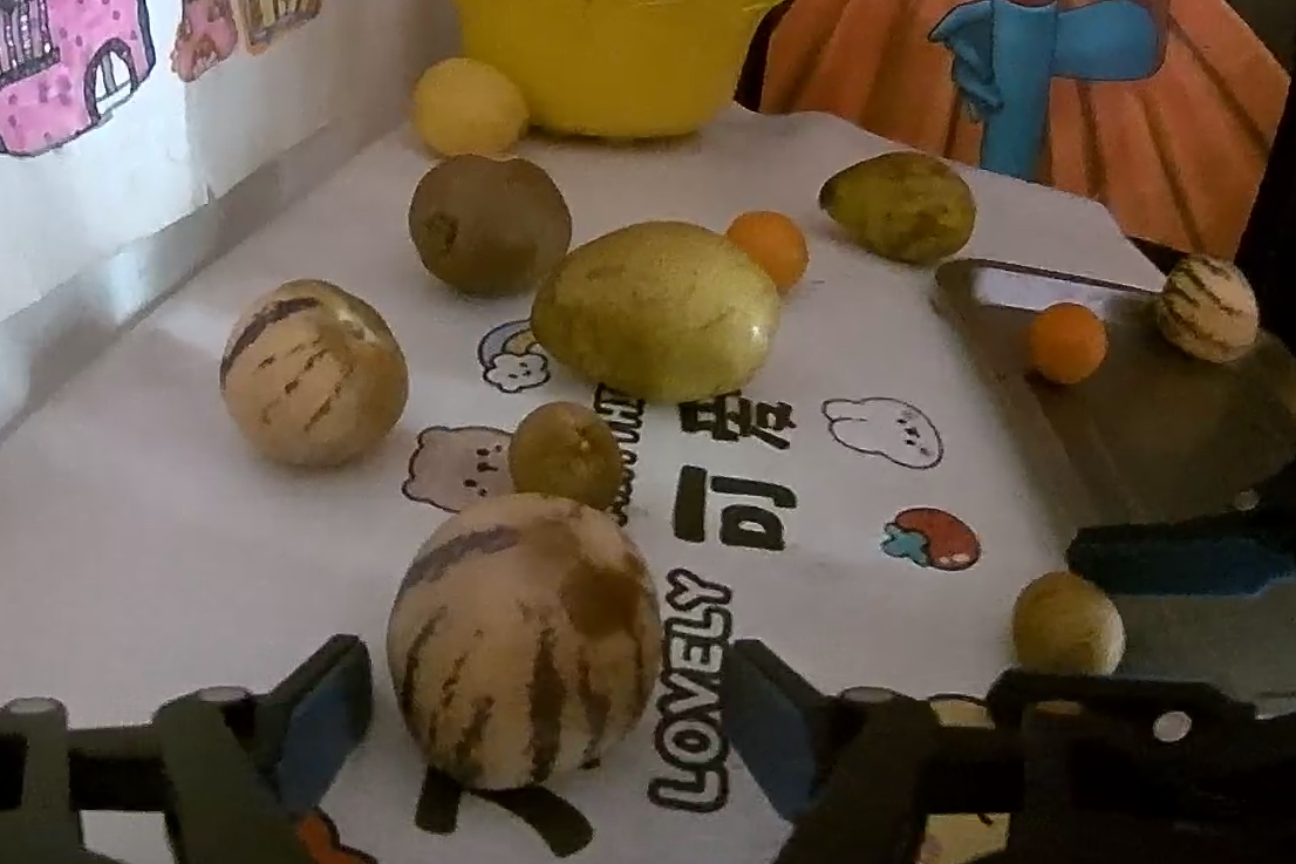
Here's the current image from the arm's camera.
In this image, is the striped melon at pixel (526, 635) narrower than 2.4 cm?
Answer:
Nope
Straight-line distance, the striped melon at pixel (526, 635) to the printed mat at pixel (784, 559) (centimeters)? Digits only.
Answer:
10.0
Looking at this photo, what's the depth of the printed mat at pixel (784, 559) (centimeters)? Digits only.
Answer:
20.9
